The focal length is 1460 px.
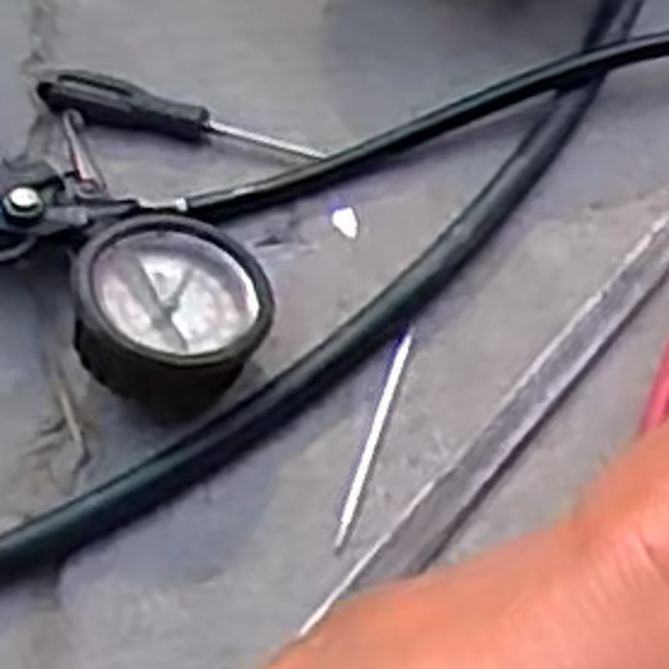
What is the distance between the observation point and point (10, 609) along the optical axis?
537 mm

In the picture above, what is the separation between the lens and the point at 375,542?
54.4cm

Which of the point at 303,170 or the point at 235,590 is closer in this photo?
the point at 235,590

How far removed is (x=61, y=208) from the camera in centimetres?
57.4

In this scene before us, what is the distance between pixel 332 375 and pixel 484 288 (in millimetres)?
73

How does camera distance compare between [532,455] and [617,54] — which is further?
[617,54]

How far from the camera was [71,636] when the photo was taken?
1.748 feet

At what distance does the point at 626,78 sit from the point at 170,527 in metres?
0.270

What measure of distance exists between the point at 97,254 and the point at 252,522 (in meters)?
0.115

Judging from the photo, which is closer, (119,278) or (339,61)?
(119,278)

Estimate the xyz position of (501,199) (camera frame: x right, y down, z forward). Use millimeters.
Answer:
(69, -56, 597)

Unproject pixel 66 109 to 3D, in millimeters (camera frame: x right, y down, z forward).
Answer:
(-112, -95, 620)

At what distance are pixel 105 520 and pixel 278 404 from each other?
7.7cm

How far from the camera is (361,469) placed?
556 millimetres

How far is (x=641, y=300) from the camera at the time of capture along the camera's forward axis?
58.5 cm

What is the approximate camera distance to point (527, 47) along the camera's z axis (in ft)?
2.189

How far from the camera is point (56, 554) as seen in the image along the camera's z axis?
1.773 ft

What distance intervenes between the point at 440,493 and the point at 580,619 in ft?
0.996

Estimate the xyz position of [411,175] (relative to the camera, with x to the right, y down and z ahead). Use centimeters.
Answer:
(3.3, -6.7, 61.1)

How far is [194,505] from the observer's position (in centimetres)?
55.3

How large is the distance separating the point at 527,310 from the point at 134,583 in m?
0.187
